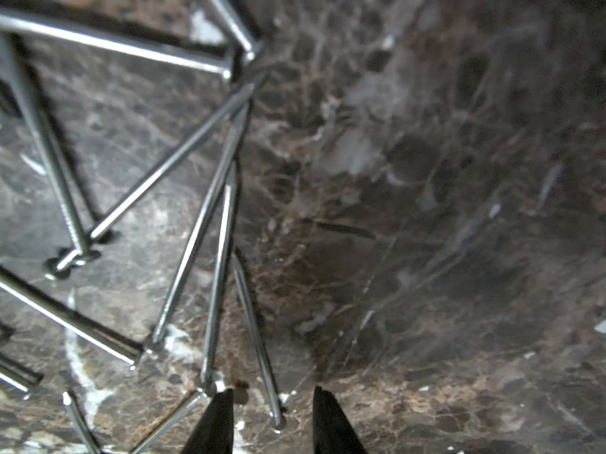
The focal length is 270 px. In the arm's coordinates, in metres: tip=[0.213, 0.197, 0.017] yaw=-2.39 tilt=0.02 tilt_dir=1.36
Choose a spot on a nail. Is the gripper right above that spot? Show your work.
Nail: at (15, 21)
Going straight down, the gripper lands at: (271, 383)
Error right in the image ≈ -0.051 m
Error up in the image ≈ 0.101 m
Image right, in the arm's axes = (cos(yaw), sin(yaw)) = (cos(-2.39), sin(-2.39)) = (-0.731, -0.683)
Image up, in the arm's axes = (-sin(yaw), cos(yaw)) = (0.683, -0.731)
Move = error right × image right + error up × image up = -0.051 × (-0.731, -0.683) + 0.101 × (0.683, -0.731) = (0.106, -0.039) m
Goal = tip + move = (0.213, 0.197) + (0.106, -0.039) = (0.319, 0.158) m
Distance to move = √(0.106² + (-0.039)²) = 0.113 m
Lined up (within 0.02 m)? 0.113 ≥ 0.02, so no
